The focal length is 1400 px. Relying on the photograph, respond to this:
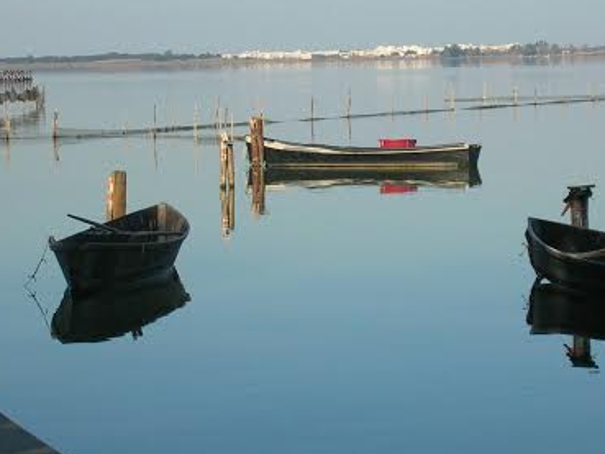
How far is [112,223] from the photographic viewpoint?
33.2 m

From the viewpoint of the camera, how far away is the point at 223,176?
55703 millimetres

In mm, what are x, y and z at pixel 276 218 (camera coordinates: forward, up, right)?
(48620, 289, -911)

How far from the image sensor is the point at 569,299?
30.2 m

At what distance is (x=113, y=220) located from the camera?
34162 millimetres

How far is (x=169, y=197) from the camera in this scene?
55.6m

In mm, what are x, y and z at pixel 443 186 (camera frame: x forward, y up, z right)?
(59576, 1755, 6033)

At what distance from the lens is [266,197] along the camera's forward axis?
56.3 meters

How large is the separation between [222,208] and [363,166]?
15.0 m

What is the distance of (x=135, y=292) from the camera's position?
31390 millimetres

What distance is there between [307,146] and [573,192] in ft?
111

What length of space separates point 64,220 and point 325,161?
2010 centimetres

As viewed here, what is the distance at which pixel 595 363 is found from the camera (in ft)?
81.0

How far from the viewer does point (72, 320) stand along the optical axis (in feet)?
94.7

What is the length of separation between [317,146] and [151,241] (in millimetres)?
34754

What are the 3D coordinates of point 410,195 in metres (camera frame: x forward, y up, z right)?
(55.66, 1.25, 4.32)

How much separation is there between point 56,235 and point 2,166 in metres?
27.1

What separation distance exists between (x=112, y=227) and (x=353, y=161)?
3269cm
